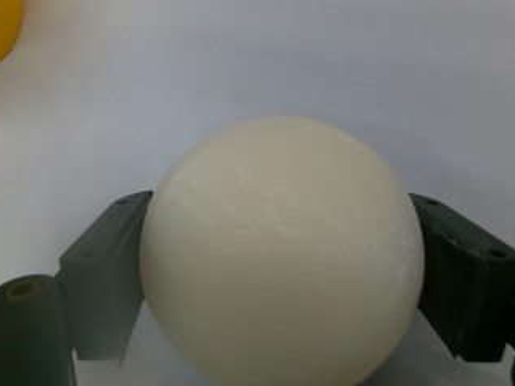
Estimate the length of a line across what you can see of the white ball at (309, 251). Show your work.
Real span: about 5.8 cm
Edges: (142, 251), (422, 251)
Span in pixels = 422 - 142 = 280 px
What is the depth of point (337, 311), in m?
0.063
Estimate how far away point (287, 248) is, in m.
0.065
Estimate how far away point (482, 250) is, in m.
0.066
